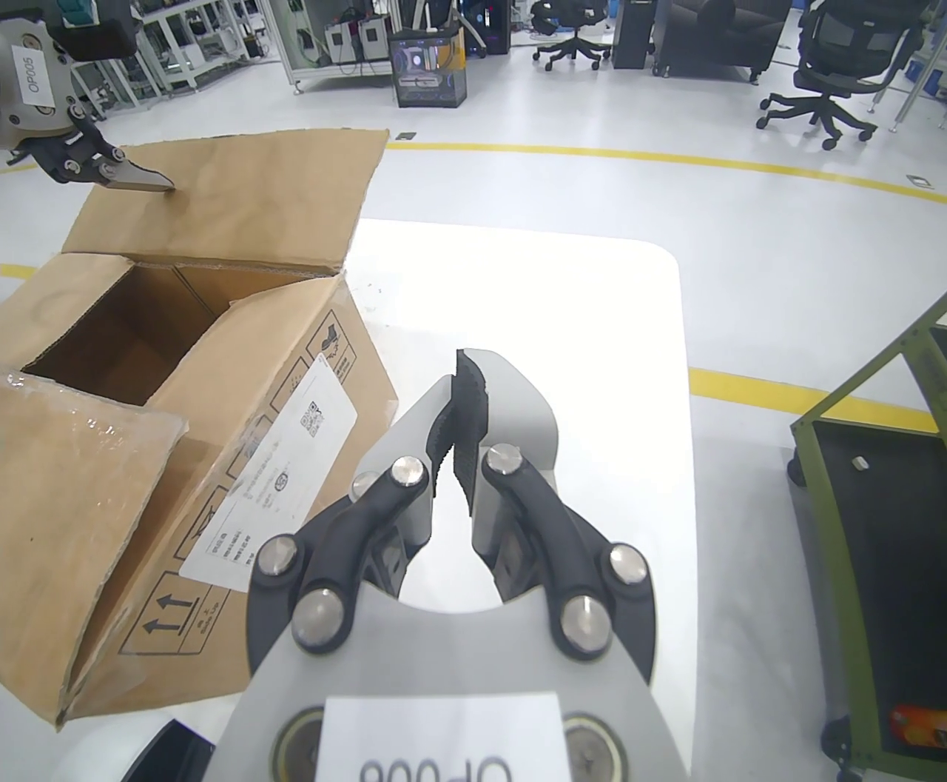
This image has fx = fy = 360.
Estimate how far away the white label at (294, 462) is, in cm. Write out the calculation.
Actual size ~ 13.4 cm
Endpoints: (215, 585), (342, 389)
Apparent size = sqrt((342 - 215)**2 + (585 - 389)**2) = 234 px
Depth = focal length * actual size / apparent size = 360 * 13.4 / 234 = 20.6 cm
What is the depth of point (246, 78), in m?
3.485
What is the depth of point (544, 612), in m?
0.063
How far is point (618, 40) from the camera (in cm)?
256.4
